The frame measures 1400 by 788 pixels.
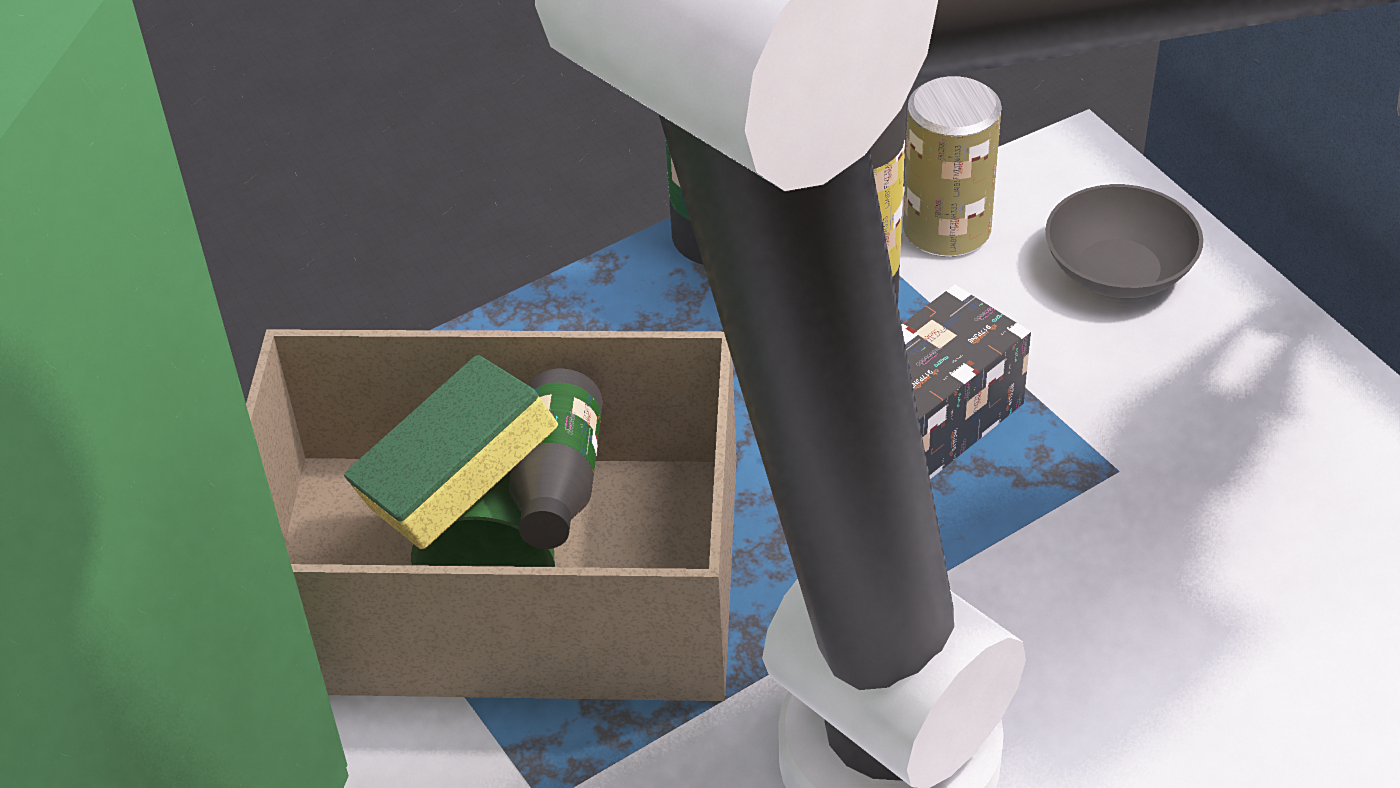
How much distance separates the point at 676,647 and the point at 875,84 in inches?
21.87

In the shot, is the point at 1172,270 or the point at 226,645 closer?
the point at 226,645

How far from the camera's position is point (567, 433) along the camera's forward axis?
1.27 m

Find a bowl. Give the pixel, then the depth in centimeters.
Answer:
(1123, 239), 154.9 centimeters

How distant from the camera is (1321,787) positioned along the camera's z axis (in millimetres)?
1219

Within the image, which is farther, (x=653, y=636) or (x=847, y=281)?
(x=653, y=636)

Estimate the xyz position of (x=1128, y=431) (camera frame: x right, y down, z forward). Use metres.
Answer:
(0.291, 0.025, 1.420)

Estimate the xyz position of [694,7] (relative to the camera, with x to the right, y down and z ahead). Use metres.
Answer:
(-0.002, -0.132, 0.713)

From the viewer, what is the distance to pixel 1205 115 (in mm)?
1659

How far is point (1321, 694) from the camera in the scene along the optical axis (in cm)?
126.4

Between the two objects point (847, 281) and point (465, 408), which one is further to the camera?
point (465, 408)

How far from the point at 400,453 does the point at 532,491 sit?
8.6cm

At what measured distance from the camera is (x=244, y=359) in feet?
7.75

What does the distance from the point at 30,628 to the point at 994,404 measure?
73.7cm

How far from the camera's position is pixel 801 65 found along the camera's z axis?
0.72m

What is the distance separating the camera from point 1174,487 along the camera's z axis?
1.38 meters

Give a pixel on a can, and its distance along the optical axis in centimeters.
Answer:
(951, 165), 148.1 centimeters

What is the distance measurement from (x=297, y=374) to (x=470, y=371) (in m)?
0.14

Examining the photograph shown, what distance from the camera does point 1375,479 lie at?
1381mm
